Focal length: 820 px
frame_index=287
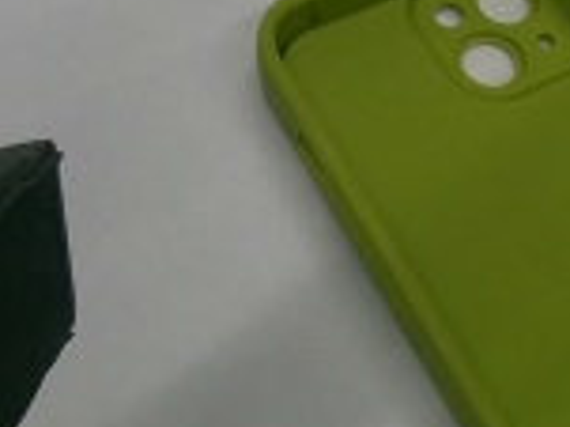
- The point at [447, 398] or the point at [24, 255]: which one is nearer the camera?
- The point at [24, 255]
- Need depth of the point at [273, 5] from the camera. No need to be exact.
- 7 inches
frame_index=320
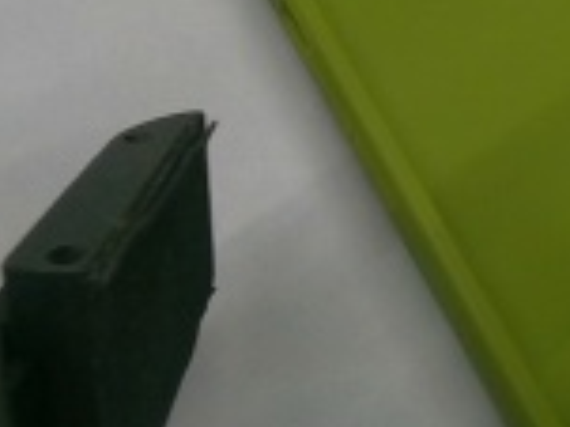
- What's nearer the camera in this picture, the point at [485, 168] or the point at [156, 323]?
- The point at [156, 323]
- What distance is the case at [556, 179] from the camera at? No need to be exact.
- 5 inches
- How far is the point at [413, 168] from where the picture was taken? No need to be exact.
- 5 inches
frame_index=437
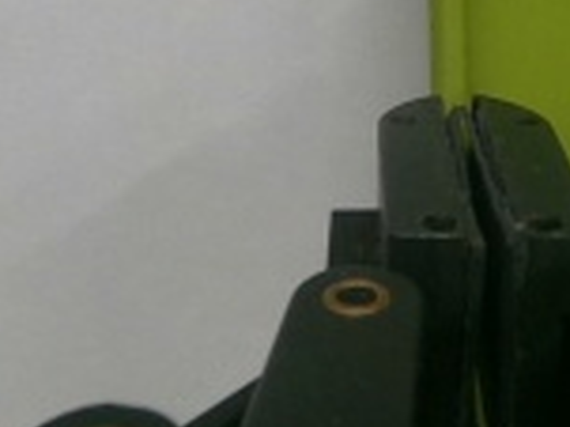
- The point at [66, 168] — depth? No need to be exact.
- 6 inches
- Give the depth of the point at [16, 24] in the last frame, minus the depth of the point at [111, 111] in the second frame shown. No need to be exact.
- 1 inch
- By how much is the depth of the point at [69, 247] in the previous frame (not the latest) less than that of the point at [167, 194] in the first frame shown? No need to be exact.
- 4 inches
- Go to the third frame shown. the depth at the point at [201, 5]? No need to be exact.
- 6 inches
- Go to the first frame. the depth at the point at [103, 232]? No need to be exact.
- 6 inches
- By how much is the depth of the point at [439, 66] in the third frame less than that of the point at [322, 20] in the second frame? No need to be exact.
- 1 inch
